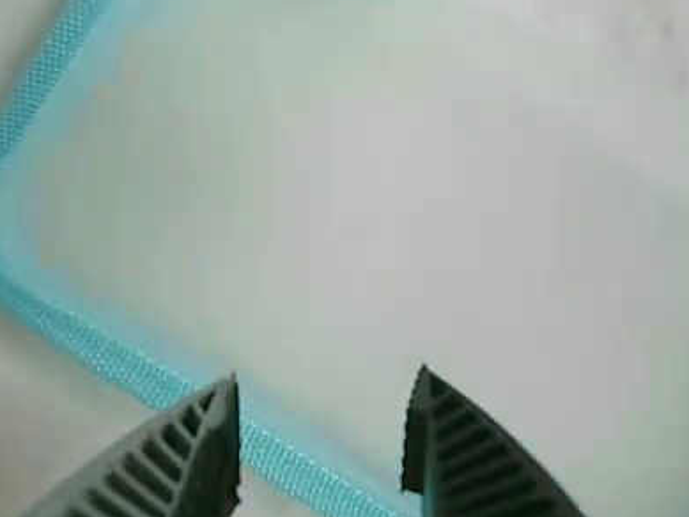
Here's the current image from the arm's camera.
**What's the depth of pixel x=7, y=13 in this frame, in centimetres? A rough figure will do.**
Pixel x=7, y=13 has a depth from the camera of 22 cm.

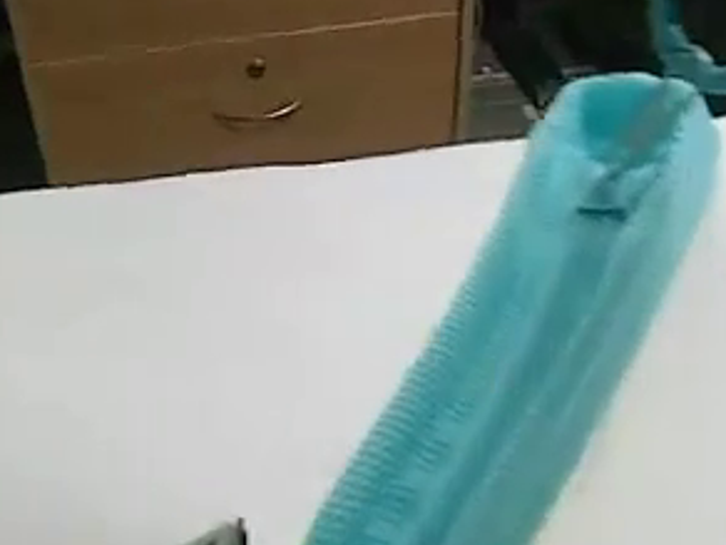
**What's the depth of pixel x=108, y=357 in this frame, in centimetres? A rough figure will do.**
Pixel x=108, y=357 has a depth from the camera of 43 cm.

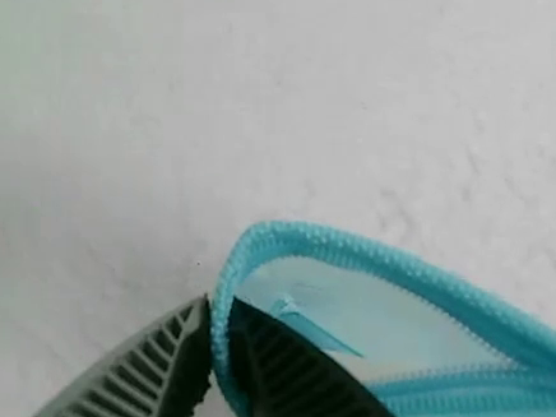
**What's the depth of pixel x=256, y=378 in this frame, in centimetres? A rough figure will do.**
Pixel x=256, y=378 has a depth from the camera of 10 cm.

